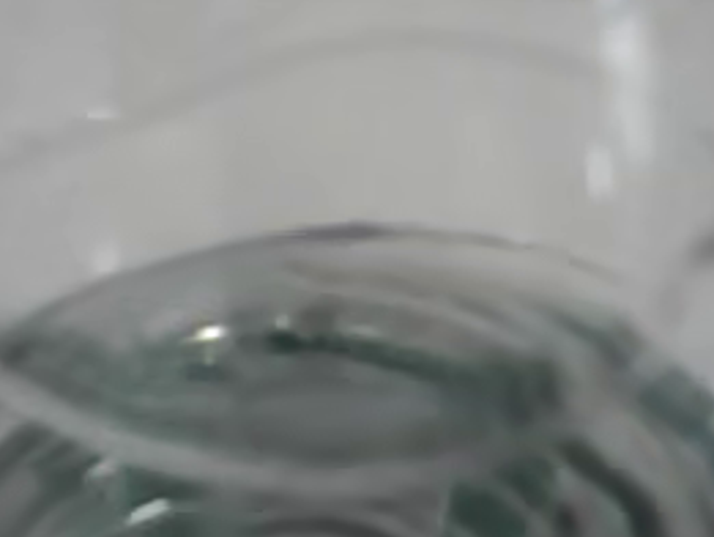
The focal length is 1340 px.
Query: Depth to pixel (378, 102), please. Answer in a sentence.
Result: It's 0.294 meters away.
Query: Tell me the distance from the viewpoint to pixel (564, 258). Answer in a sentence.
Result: It's 0.256 meters away.
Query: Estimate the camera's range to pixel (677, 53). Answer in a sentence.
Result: It's about 0.323 meters away.
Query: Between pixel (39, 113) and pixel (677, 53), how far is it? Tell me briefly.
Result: Roughly 0.150 meters in a straight line.
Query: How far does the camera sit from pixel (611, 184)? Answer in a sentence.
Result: The depth is 0.278 meters.
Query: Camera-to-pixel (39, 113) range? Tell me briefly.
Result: 0.278 meters.
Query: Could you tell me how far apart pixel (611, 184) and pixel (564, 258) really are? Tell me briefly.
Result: Best guess: 0.029 meters.
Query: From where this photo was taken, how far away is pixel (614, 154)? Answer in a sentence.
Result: It's roughly 0.286 meters from the lens.
